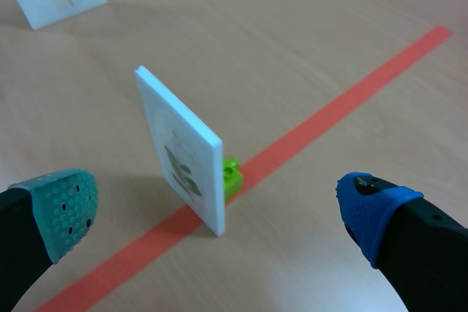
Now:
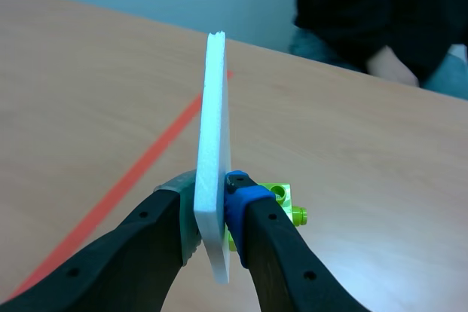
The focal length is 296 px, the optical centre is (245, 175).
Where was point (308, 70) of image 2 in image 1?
out of view
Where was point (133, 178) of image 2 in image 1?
[305, 138]
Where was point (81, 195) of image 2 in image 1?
[235, 138]
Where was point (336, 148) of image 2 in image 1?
out of view
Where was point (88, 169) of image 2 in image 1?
[247, 107]
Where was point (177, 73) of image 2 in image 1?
[370, 17]
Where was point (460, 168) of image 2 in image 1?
out of view
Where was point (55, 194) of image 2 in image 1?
hidden
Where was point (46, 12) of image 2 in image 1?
out of view
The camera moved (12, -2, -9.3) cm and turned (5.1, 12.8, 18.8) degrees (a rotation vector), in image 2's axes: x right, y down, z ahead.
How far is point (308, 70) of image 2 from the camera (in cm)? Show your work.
Same point in image 1: out of view, so can't triangulate
Depth by eye: about 49.7 cm
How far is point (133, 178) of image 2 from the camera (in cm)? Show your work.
Same point in image 1: (305, 138)
Lens distortion: small
Corrected for the turn = (305, 138) rotated by (-5.1, -12.8, -18.8) degrees = (229, 158)
Disparity in x = 229 - 133 = 96 px
Pixels from centre = 229 - 245 = -16 px
Depth = (focal length * move right - pixels from centre * move ahead) / disparity = (296 * 12 - (-16) * (-9.3)) / 96 = (3552 - 148.8) / 96 = 3403.2 / 96 = 35.4 cm
